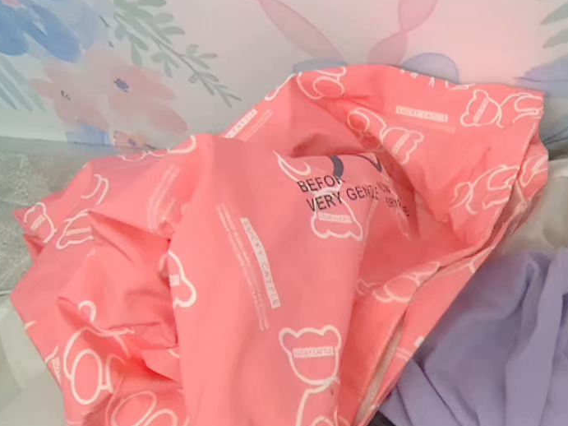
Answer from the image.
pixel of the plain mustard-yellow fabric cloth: Not in view
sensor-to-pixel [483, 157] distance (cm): 37.5
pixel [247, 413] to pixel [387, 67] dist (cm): 29.2
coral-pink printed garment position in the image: [258, 319]
